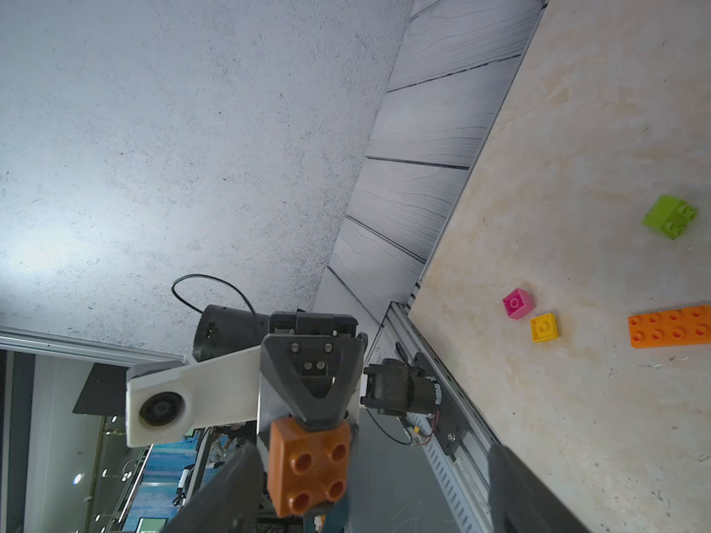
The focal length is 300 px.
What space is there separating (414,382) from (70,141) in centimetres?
71.1

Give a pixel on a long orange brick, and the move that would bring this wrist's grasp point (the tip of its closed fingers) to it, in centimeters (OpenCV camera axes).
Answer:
(673,324), offset (30.3, -0.3, 17.6)

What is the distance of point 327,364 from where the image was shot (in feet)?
0.610

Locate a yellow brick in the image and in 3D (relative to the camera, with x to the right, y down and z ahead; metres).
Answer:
[545,328], at (0.259, 0.080, 0.388)

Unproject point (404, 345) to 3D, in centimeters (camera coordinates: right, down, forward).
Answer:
(11.4, 17.2, 67.8)

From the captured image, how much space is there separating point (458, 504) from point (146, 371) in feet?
1.552

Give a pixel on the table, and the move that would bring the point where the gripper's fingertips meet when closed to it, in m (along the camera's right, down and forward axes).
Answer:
(601,137), offset (0.333, -0.221, 0.307)

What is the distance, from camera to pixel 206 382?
0.610 feet

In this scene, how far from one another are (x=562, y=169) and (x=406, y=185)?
31.9 centimetres

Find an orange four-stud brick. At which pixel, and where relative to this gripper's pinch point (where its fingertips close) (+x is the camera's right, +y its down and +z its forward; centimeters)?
(305, 479), offset (-2.7, 2.7, 2.9)

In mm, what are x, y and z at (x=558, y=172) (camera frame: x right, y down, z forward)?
(314, -134, 446)

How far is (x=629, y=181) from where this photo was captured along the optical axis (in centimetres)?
34.9

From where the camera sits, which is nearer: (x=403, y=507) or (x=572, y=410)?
(x=572, y=410)

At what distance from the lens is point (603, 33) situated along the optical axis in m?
0.441

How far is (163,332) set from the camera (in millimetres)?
693

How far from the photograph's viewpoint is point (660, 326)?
27.6cm

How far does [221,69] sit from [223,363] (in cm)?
56.0

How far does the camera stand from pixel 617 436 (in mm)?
289

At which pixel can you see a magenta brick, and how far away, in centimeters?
(518, 302), 42.8 centimeters

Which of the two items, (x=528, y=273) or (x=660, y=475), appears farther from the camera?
(x=528, y=273)

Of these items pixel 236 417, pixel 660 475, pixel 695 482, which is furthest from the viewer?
pixel 660 475

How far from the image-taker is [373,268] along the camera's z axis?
75.2cm

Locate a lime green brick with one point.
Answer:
[669,216]
